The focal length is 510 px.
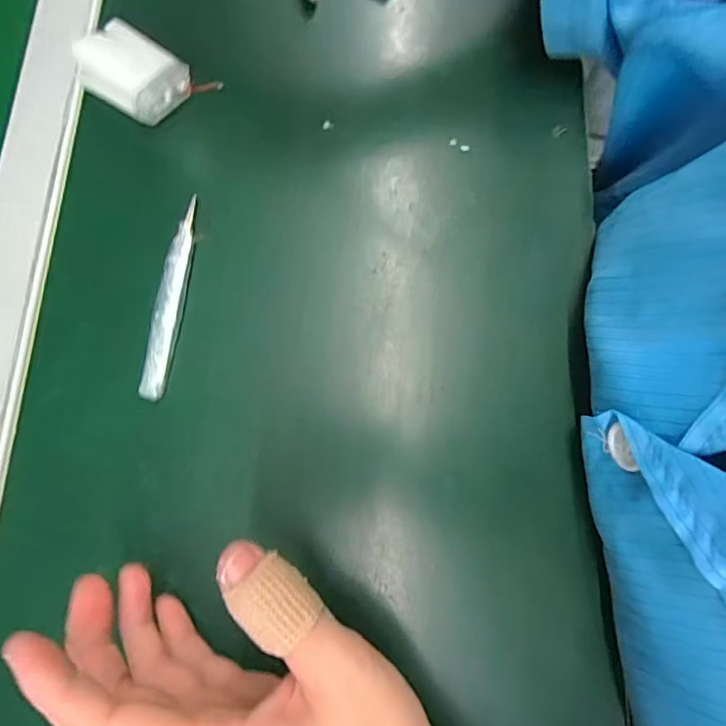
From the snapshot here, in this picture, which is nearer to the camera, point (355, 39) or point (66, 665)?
point (66, 665)

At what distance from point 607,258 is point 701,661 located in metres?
0.162

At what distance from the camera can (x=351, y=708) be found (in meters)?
0.160

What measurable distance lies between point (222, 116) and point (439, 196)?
0.175 metres

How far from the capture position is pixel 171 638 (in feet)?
0.696

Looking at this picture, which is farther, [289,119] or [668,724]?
[289,119]

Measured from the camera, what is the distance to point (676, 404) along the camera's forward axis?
195 mm

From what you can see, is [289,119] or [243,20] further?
[289,119]

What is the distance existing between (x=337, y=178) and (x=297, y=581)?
0.312 metres

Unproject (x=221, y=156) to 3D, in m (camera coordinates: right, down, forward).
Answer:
(-0.104, -0.151, 0.374)

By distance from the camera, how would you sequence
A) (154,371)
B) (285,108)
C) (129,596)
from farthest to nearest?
(285,108) → (154,371) → (129,596)

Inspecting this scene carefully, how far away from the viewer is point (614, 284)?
226mm

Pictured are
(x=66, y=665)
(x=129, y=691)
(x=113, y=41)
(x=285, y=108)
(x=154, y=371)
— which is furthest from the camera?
(x=285, y=108)

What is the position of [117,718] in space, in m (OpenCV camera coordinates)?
(-0.074, 0.107, 0.154)

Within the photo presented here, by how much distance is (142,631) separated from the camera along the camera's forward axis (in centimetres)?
20.4

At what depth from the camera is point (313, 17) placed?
13.19 inches

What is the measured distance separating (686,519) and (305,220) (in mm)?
329

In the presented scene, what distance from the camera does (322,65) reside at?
0.352 meters

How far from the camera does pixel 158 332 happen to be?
26.3cm

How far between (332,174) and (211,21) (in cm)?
12.4

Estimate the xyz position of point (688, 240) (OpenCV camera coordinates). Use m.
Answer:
(0.124, -0.047, 0.194)

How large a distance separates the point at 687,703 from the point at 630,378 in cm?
11.8

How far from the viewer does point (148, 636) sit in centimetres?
20.4
